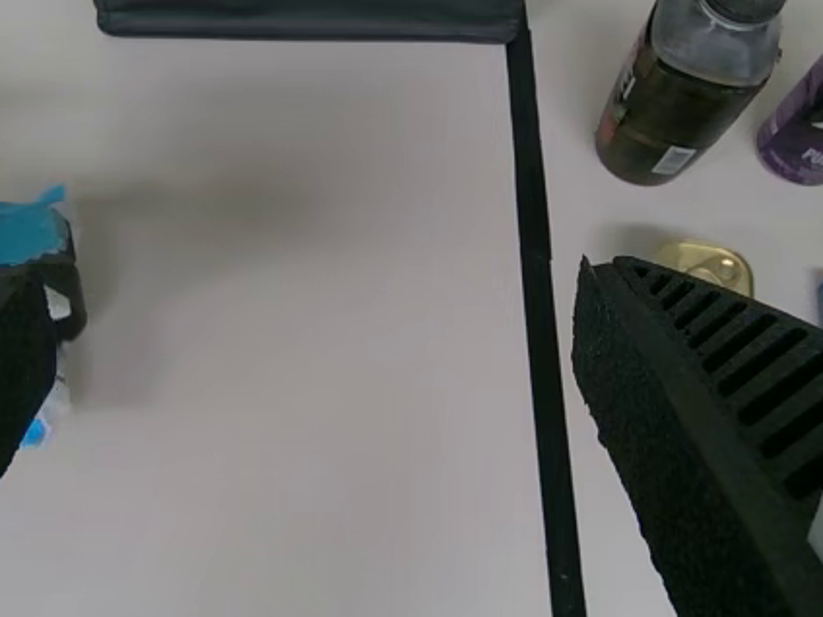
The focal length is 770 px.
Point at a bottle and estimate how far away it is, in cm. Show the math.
Location: (701, 59)
Edges: (642, 33), (757, 90)
Apparent size = √((757 − 642)² + (90 − 33)²) = 128 px
True size ≈ 6.6 cm
Distance from the camera = focal length × true size / apparent size = 770 × 6.6 / 128 = 39.7 cm
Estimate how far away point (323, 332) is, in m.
0.46
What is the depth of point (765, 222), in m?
0.49
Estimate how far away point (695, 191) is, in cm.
49.8
